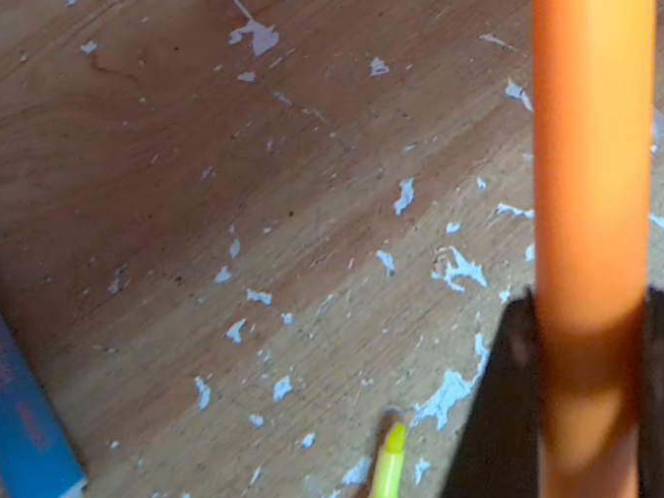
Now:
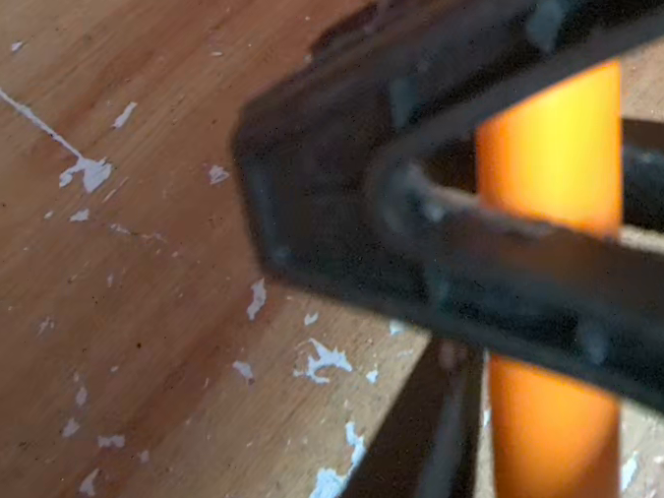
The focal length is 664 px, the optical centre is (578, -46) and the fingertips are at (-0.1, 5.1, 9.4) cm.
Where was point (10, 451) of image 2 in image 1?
[167, 282]
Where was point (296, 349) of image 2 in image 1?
[436, 253]
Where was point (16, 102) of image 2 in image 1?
out of view
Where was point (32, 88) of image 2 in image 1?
out of view
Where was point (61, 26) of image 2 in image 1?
out of view
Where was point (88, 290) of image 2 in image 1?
[248, 150]
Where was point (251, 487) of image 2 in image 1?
[383, 371]
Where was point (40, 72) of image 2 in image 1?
out of view
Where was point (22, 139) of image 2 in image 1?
out of view
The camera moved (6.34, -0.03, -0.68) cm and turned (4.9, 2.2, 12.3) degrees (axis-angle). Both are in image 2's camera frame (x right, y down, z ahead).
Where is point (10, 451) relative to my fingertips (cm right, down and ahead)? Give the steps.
Match in image 1: (167, 282)
Lens distortion: small
Without the rotation = (167, 282) rotated by (-4.9, -2.2, -12.3) degrees = (200, 456)
Shift in x = 200 - 10 = 190 px
Pixels from centre = 200 - 578 = -378 px
Depth = (focal length · move right - pixels from centre · move ahead) / shift = (664 · 6.34 - (-378) · (-0.68)) / 190 = (4209.76 - 257.04) / 190 = 3952.72 / 190 = 20.8 cm
Right of the camera ≈ -17.9 cm
Down from the camera ≈ 14.6 cm
Offset = (right, down, depth) - fingertips = (-17.9, 14.6, 20.8) - (-0.1, 5.1, 9.4) = (-17.8, 9.5, 11.4) cm
Between the fingers? no
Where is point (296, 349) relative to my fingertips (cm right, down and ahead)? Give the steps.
Match in image 1: (436, 253)
Lens distortion: small
Without the rotation = (436, 253) rotated by (-4.9, -2.2, -12.3) degrees = (479, 354)
Shift in x = 479 - 296 = 183 px
Pixels from centre = 479 - 578 = -99 px
Depth = (focal length · move right - pixels from centre · move ahead) / shift = (664 · 6.34 - (-99) · (-0.68)) / 183 = (4209.76 - 67.32) / 183 = 4142.44 / 183 = 22.6 cm
Right of the camera ≈ -9.7 cm
Down from the camera ≈ 12.6 cm
Offset = (right, down, depth) - fingertips = (-9.7, 12.6, 22.6) - (-0.1, 5.1, 9.4) = (-9.6, 7.5, 13.2) cm
Between the fingers? no
